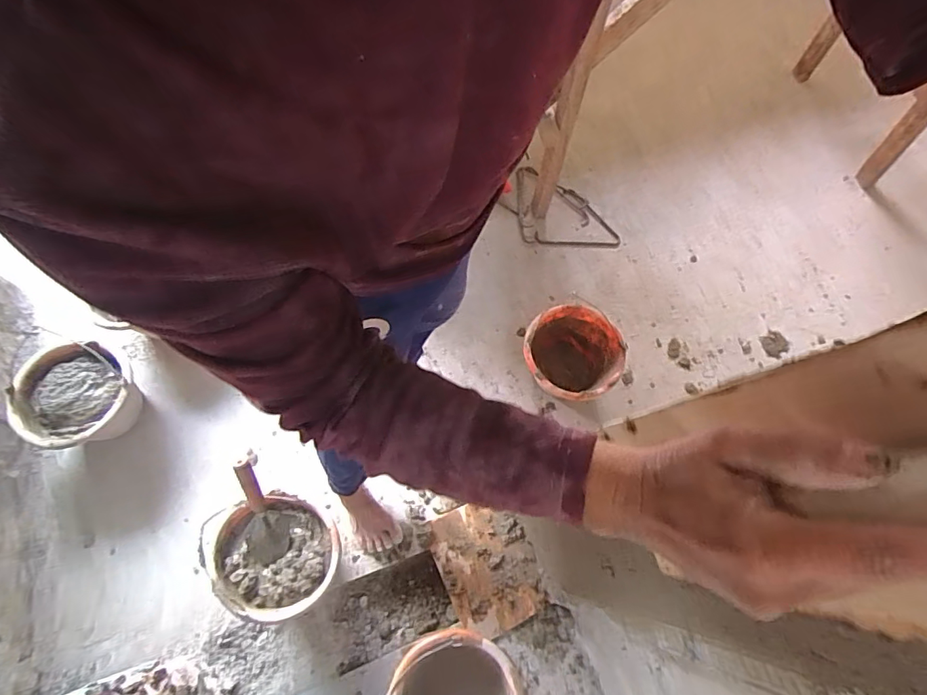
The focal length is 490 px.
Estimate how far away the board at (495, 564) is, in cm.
115.0
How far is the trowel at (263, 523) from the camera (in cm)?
98.9
